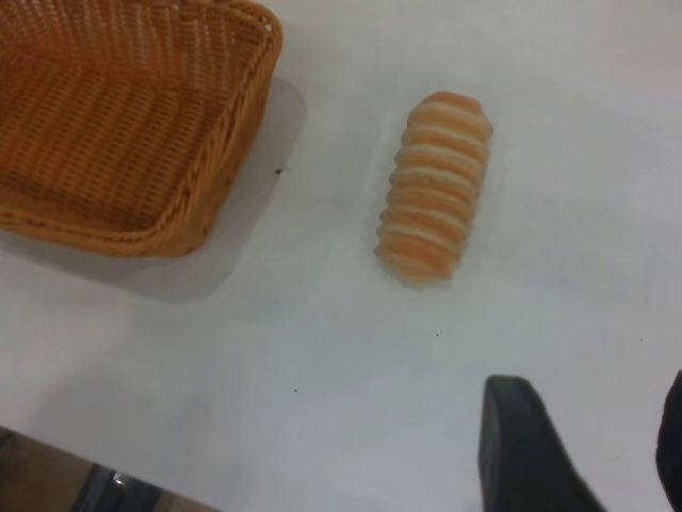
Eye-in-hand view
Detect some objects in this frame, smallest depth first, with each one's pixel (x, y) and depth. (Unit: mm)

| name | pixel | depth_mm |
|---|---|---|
| bread roll | [436, 180] | 444 |
| brown wicker basket | [127, 127] | 536 |

